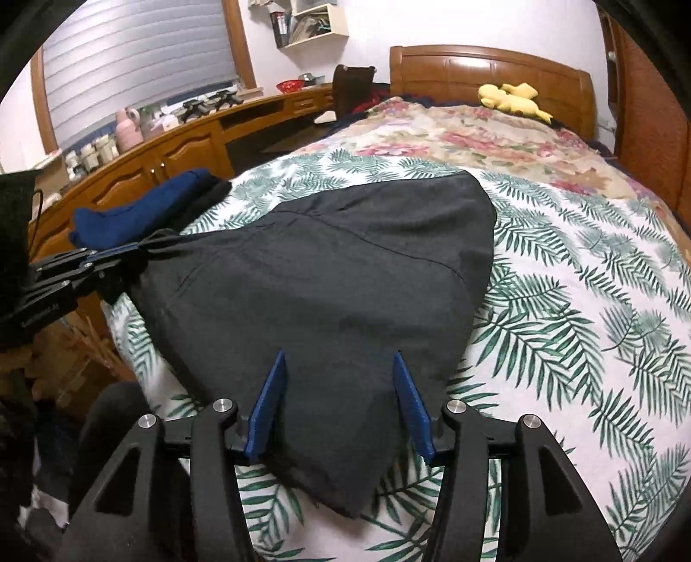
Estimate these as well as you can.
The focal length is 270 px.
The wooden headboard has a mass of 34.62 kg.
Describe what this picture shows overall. This is a bedroom with a wooden bed, a long wooden counter along the wall and a window with its blind down. In the foreground, black grippers with blue tips are holding a piece of dark cloth over the bed. Various small items sit on the counter, and a few more are on a wall shelf.
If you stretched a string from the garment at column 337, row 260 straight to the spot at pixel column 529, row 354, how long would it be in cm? 19.6 centimetres.
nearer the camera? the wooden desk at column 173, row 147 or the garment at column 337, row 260 The garment.
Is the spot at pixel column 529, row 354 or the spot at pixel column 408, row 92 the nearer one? The spot at pixel column 529, row 354.
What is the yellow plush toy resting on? The yellow plush toy is on the bed, near the headboard.
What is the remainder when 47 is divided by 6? 5
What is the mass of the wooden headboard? 34.62 kg
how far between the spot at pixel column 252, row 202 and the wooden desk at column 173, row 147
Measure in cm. 82.1 centimetres.
